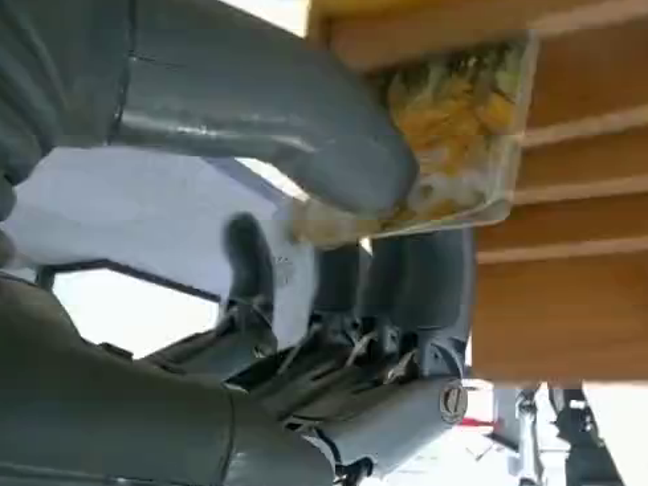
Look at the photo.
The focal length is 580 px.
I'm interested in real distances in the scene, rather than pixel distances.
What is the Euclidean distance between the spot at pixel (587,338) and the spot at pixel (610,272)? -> 0.032 meters
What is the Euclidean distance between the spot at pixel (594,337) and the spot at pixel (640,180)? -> 0.105 meters
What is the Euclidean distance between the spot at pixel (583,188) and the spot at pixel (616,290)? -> 0.100 meters
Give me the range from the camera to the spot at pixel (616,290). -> 0.241 meters
